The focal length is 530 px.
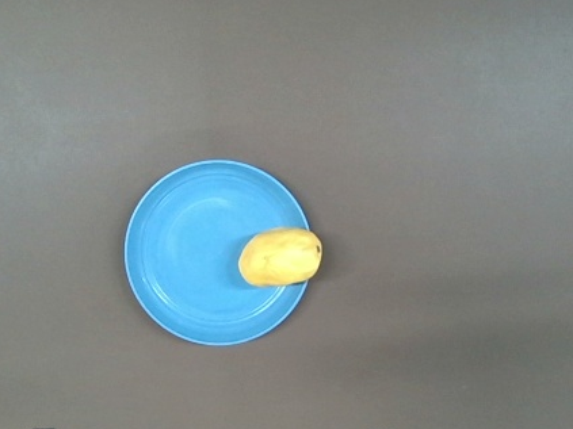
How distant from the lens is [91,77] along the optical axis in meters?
0.55

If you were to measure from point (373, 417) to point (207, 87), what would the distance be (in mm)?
416

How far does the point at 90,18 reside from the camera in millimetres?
549

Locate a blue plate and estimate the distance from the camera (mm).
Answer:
[194, 264], 571 mm

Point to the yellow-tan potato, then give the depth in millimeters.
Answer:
[281, 256], 515 millimeters

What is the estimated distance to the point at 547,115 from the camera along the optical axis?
0.59 meters

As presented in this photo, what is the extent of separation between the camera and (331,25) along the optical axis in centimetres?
57.0

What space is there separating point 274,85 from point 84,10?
21.3 centimetres

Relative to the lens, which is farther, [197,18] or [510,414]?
[510,414]

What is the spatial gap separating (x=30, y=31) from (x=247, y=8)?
0.23 meters

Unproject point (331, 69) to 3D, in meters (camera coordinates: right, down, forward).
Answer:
(0.046, -0.153, 0.573)

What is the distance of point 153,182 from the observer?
56.5 cm

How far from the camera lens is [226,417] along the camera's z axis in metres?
0.59

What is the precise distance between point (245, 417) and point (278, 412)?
38 mm

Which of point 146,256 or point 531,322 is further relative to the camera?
point 531,322

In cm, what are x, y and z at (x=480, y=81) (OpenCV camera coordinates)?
(20.6, -14.1, 58.6)

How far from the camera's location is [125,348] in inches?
22.56

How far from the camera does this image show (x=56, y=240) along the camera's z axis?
560mm

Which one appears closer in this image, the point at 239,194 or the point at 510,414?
the point at 239,194
